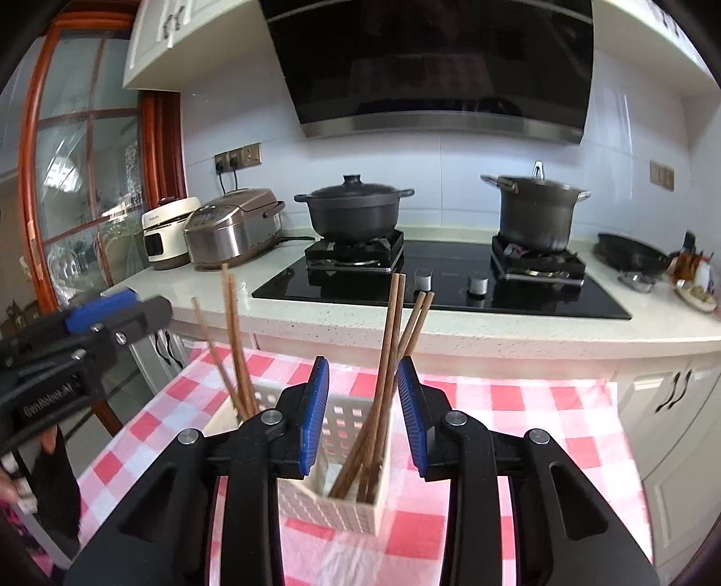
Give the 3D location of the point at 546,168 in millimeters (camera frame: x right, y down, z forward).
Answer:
(620, -436, 709)

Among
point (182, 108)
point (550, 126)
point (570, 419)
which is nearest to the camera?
point (570, 419)

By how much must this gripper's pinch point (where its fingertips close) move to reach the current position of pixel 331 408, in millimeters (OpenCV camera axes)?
(-28, 61, 103)

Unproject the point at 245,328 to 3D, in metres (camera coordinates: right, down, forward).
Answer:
(-0.226, 0.059, 0.503)

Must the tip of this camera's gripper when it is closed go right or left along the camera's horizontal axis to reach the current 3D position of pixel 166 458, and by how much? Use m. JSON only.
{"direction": "left", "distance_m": 0.056}

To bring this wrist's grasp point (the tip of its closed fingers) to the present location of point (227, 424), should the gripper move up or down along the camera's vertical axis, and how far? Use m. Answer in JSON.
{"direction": "down", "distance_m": 0.078}

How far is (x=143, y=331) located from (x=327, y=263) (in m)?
0.557

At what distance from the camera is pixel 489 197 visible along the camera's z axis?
81.7 cm

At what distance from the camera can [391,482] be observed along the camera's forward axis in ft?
0.907

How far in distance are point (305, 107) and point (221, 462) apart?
2.997ft

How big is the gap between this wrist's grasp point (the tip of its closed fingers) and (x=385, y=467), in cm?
12.3

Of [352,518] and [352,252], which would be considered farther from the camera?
[352,252]

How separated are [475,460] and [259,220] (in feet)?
2.850

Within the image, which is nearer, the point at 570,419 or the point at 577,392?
the point at 570,419

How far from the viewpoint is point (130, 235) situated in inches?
42.40

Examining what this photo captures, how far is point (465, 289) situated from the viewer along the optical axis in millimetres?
514

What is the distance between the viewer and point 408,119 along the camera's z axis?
69.4 cm

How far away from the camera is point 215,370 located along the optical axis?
1.600 feet

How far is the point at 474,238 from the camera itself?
84.3 centimetres

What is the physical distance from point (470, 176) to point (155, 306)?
36.35 inches

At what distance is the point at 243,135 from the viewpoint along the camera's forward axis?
92.7cm

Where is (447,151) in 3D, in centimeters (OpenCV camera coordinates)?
(27.9, -47.8, 78.9)

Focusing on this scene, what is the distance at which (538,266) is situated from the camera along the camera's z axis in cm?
52.2

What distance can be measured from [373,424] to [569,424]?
1.067ft

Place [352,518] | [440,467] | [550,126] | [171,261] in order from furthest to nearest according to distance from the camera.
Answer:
1. [171,261]
2. [550,126]
3. [352,518]
4. [440,467]

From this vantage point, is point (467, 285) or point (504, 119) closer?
point (467, 285)

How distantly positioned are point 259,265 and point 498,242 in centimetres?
66.2
